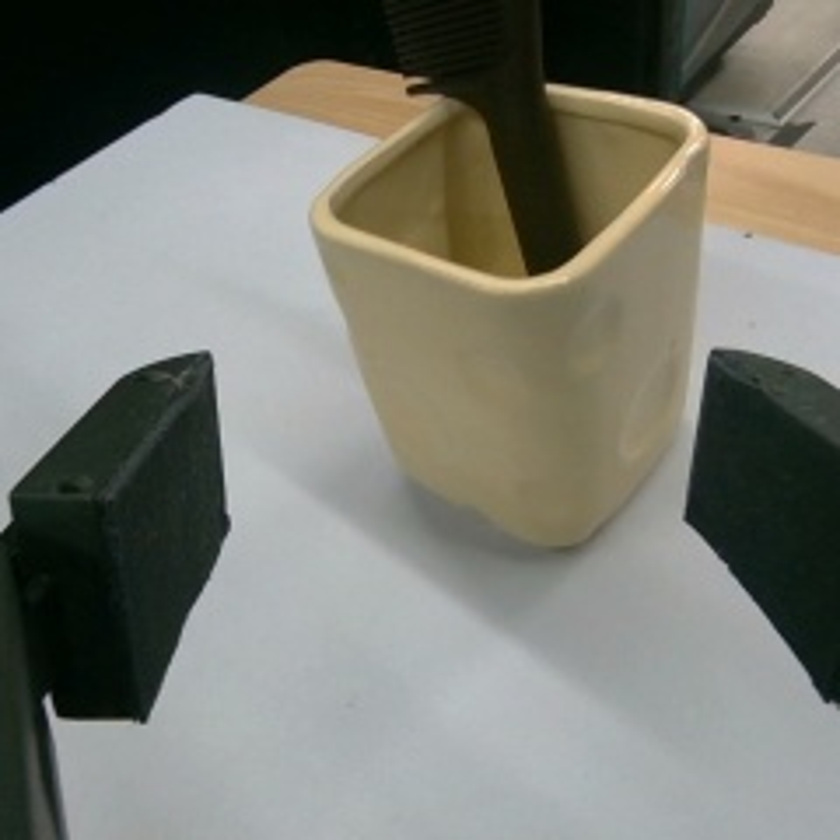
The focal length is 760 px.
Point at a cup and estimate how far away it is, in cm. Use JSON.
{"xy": [519, 369], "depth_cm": 17.7}
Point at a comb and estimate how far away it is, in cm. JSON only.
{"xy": [505, 106], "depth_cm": 20.6}
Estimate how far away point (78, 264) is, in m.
0.41
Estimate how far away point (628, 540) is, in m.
0.24
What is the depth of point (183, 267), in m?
0.39
